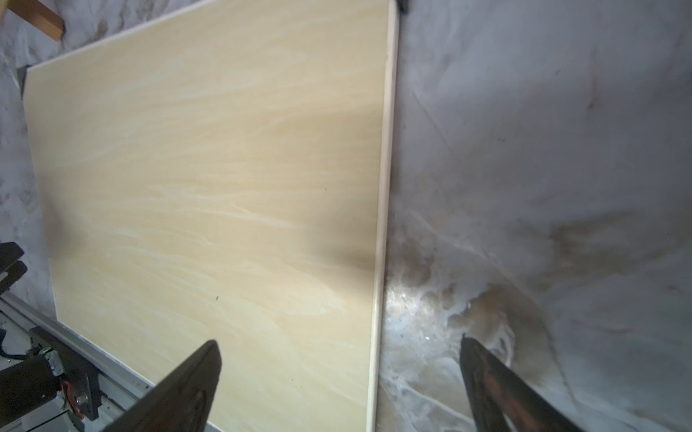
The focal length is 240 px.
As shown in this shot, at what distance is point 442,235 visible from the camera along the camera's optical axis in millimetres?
118

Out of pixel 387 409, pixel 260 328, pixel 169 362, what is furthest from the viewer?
pixel 169 362

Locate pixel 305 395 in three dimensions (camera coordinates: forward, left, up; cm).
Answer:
(16.3, 2.4, -11.4)

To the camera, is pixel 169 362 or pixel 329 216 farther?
pixel 169 362

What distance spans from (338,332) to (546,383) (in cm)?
10.0

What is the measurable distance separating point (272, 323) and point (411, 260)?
0.347 ft

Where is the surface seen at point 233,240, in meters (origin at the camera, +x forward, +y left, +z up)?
(0.174, 0.077, -0.017)

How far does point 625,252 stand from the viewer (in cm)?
9.1

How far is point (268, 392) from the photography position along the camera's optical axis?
0.178m

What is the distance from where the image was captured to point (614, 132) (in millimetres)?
89

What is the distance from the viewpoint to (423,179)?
0.386 feet

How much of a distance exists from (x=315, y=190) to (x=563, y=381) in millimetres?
140

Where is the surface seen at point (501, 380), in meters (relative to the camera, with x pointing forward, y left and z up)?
(0.072, -0.048, -0.046)

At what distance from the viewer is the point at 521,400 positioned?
0.215 feet

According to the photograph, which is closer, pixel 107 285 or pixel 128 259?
pixel 128 259

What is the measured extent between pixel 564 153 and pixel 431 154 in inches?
1.94

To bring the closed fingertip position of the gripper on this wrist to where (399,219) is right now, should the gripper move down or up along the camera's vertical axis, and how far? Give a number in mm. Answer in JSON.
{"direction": "up", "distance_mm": 48}

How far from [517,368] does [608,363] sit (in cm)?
3.1

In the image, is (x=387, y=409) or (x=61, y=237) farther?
(x=61, y=237)

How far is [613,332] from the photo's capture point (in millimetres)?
95

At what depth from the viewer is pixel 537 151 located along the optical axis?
0.099 metres

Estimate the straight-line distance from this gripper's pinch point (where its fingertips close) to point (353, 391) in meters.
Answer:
0.071

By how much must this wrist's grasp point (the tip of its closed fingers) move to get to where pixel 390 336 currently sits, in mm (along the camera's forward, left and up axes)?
(39, -27, -12)

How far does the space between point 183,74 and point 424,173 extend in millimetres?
183

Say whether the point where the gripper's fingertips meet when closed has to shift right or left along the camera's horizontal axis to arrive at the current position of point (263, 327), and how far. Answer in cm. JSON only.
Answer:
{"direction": "left", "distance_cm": 5.5}

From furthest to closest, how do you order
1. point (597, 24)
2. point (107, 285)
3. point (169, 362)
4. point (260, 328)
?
point (107, 285) > point (169, 362) > point (260, 328) > point (597, 24)

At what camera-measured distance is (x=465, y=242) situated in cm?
11.4
